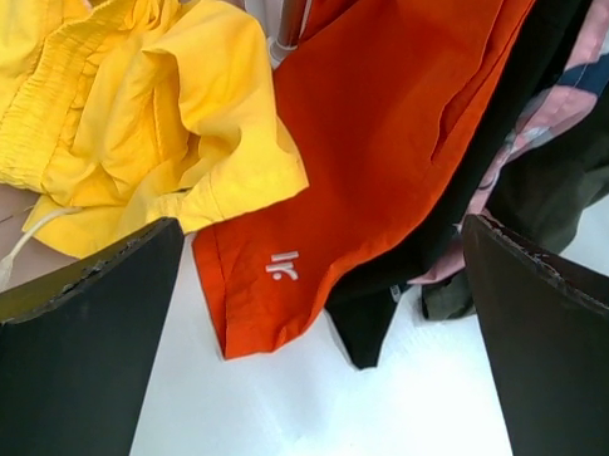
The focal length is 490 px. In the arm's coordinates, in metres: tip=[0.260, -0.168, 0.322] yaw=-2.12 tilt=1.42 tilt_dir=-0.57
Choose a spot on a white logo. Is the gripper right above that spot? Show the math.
White logo: pixel (283, 266)
Spot straight below the gripper: (273, 371)
Gap right in the image ≈ 0.004 m
Gap up in the image ≈ 0.089 m
Image right, in the arm's axes = (cos(yaw), sin(yaw)) = (cos(-2.12), sin(-2.12)) = (-0.522, -0.853)
Image up, in the arm's axes = (-sin(yaw), cos(yaw)) = (0.853, -0.522)
Move = gap right · image right + gap up · image up = 0.004 · (-0.522, -0.853) + 0.089 · (0.853, -0.522) = (0.074, -0.050) m
New position = tip + move = (0.260, -0.168) + (0.074, -0.050) = (0.334, -0.218) m
Distance to move = √(0.074² + (-0.050)²) = 0.089 m
Lined up (within 0.02 m)? 0.089 ≥ 0.02, so no
